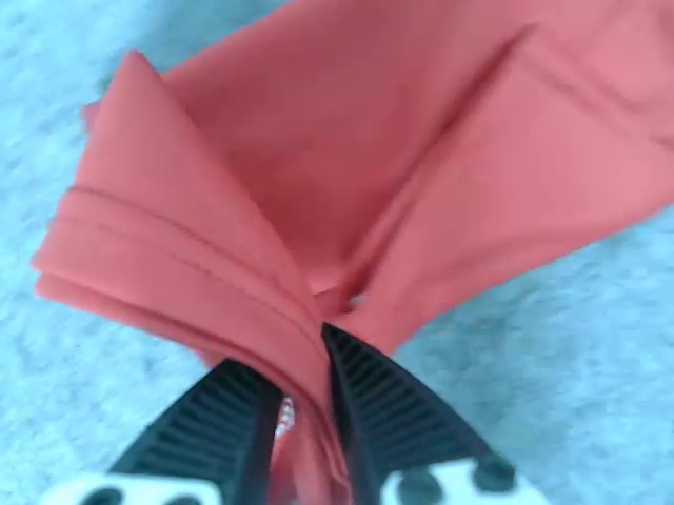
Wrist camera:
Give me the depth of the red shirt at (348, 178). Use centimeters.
It's about 18.2 centimeters away.

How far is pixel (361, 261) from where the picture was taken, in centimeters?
It's roughly 18.7 centimeters from the lens.

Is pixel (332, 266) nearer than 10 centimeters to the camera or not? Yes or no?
no

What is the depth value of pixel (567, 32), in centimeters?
I'd estimate 16.7 centimeters.

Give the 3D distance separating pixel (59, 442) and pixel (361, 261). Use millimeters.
Straight line: 179 millimeters.

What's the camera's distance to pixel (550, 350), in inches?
8.5 inches.

